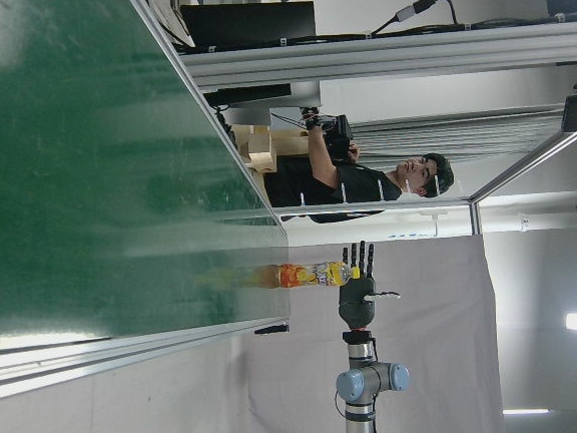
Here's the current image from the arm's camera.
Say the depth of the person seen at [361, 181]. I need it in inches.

86.1

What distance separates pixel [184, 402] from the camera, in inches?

41.9

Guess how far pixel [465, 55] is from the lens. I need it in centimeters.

72.1

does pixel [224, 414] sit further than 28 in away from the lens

yes

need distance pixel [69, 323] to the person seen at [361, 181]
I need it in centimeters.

201.2

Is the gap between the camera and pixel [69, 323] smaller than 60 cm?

yes

